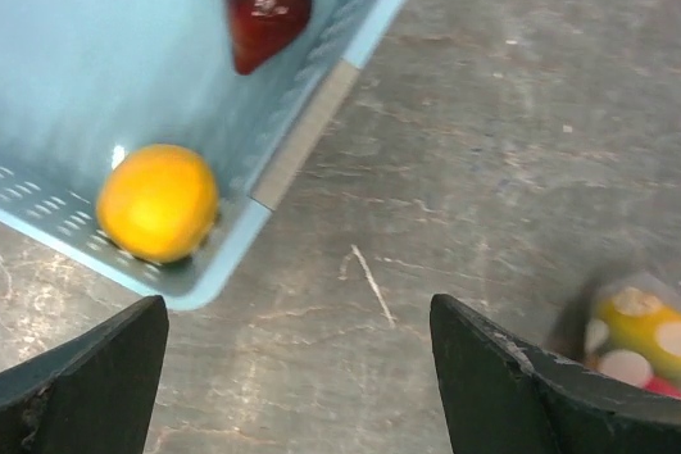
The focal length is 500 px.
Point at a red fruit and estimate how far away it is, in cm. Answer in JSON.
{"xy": [268, 1], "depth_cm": 25.8}
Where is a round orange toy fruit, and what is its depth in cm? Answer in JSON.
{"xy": [158, 204], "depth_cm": 24.3}
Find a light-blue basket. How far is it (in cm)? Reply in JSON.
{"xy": [46, 53], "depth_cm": 27.4}
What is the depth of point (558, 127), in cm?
36.9
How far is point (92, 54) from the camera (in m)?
0.280
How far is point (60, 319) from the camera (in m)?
0.303
